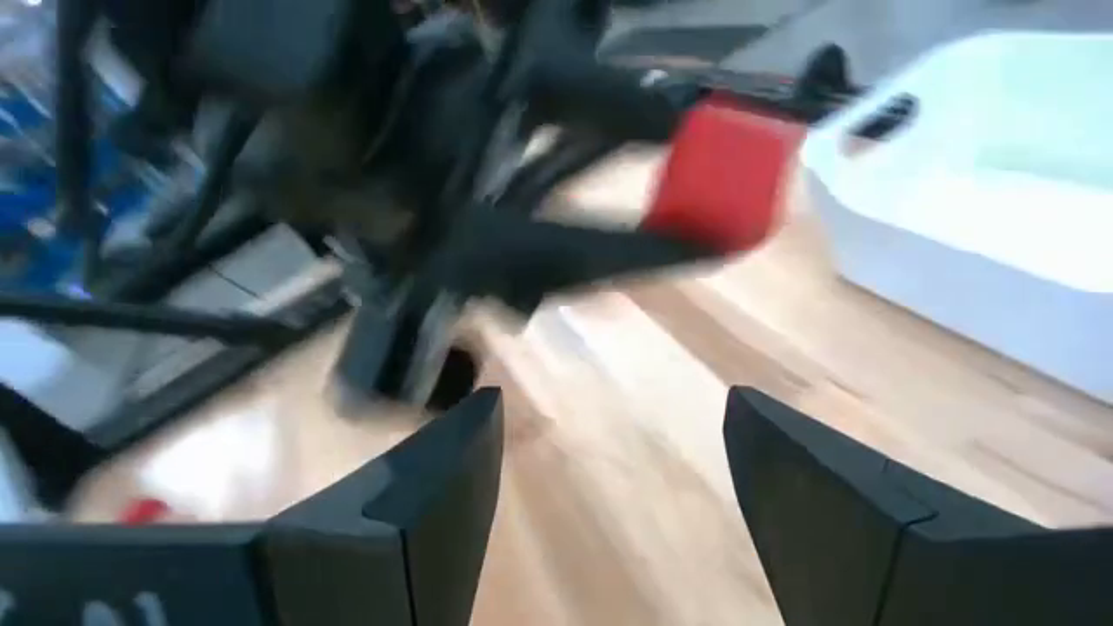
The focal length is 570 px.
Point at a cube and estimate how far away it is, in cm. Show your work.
Location: (724, 166)
Opposite edges: (703, 244), (747, 108)
Apparent size = √((747 - 703)² + (244 - 108)²) = 143 px
True size ≈ 4.2 cm
Depth = focal length × true size / apparent size = 570 × 4.2 / 143 = 16.7 cm
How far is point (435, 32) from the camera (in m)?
0.182
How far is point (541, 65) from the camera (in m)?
0.181
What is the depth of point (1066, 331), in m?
0.217
